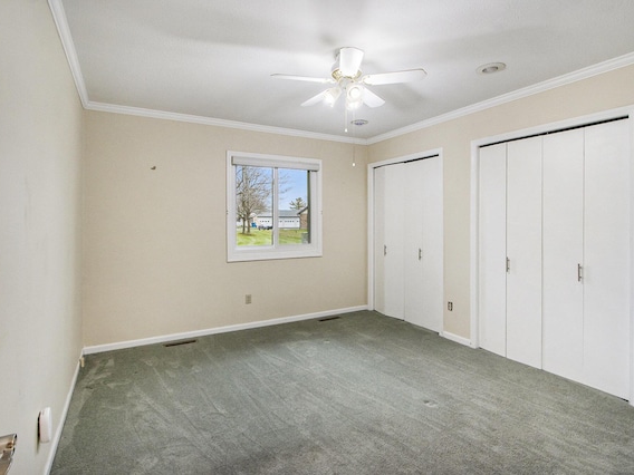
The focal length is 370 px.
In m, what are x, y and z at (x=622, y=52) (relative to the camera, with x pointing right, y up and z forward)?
(2.19, 1.33, 2.67)

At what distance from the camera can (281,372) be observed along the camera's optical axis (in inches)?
129

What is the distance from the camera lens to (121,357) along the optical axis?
3601mm

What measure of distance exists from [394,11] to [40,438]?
2912mm

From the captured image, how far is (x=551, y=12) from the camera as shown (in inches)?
86.0

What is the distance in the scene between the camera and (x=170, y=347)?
3.89m

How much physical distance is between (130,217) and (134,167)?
1.76 ft

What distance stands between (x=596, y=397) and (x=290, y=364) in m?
2.47

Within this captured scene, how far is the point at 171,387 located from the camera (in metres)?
2.98

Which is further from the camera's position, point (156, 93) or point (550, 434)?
point (156, 93)

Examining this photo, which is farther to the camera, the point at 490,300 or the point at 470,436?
the point at 490,300

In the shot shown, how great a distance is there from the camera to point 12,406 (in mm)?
1348

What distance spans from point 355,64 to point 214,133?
2.36m

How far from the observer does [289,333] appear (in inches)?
172

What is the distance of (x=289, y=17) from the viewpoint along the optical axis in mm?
2204

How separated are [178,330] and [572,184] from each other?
4142 millimetres

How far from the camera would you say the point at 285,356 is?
368cm

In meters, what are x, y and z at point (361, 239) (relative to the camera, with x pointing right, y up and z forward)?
(0.65, -0.03, 5.44)

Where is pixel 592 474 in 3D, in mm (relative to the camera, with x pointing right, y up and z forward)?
(1466, -1265, 1979)

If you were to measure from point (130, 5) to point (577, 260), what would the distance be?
372cm

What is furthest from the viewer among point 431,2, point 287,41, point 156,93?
point 156,93

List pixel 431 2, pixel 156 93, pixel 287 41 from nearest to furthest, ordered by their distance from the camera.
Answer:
pixel 431 2
pixel 287 41
pixel 156 93
